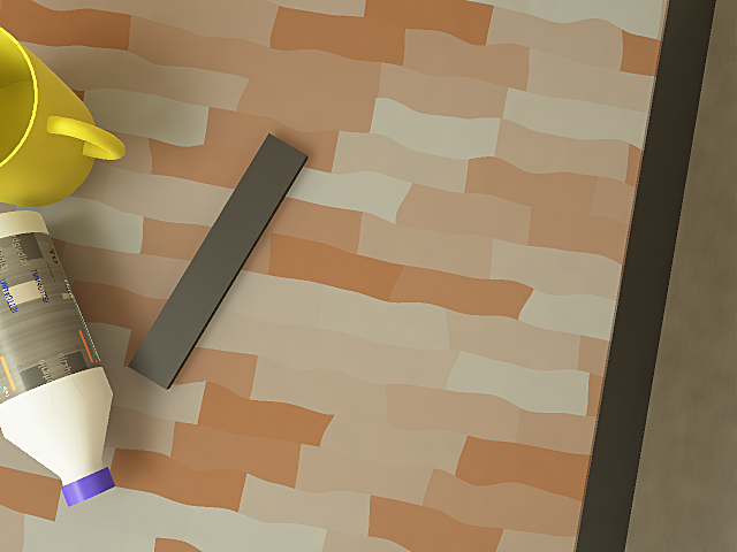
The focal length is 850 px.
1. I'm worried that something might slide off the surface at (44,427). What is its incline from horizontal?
31°
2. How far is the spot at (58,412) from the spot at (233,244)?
15.2 centimeters
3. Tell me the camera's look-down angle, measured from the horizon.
85°
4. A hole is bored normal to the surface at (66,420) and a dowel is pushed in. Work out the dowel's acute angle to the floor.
51°
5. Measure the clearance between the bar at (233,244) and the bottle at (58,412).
1.6 centimeters
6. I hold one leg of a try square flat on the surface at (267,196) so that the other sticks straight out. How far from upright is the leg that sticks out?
0°
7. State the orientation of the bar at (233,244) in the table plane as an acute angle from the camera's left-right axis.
59°
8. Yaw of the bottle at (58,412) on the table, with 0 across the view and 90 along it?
67°
